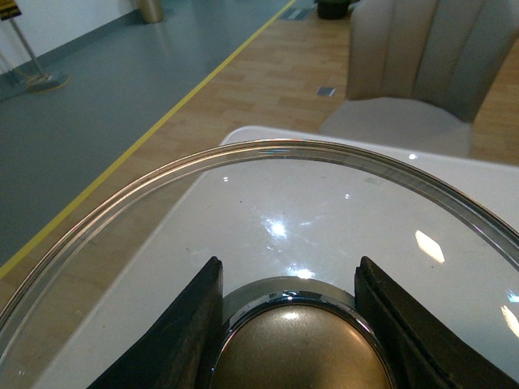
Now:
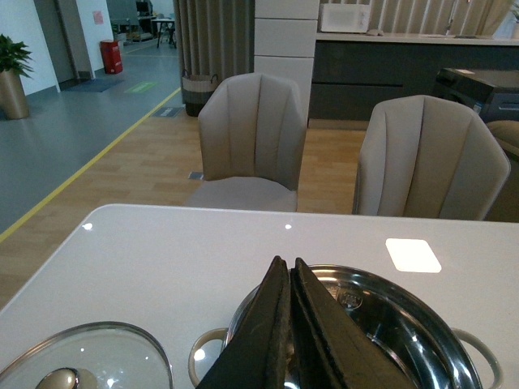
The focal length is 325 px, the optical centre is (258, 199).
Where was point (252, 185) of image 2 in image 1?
[408, 110]
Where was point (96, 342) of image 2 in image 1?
hidden
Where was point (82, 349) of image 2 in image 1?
hidden
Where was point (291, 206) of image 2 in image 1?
[464, 145]
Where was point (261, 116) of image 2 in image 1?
[443, 13]
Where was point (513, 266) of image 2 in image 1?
out of view
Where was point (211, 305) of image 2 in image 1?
hidden
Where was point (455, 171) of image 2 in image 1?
out of view
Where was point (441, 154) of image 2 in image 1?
out of view
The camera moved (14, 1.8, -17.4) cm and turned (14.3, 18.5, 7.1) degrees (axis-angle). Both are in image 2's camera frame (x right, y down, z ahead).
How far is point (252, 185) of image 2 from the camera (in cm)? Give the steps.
In image 1: (408, 110)
Lens distortion: small
Without the rotation = (408, 110) rotated by (-14.3, -18.5, -7.1) degrees = (285, 188)
Parallax in x = 285 − 252 = 33 px
Pixels from centre = 285 − 258 = 27 px
Depth = (focal length × move right − pixels from centre × move ahead) / parallax = (325 × 14 − 27 × (-17.4)) / 33 = (4550 − (-469.8)) / 33 = 5019.8 / 33 = 152.1 cm
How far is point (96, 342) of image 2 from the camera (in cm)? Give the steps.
In image 1: hidden, so can't triangulate
Estimated depth ≈ 47.4 cm
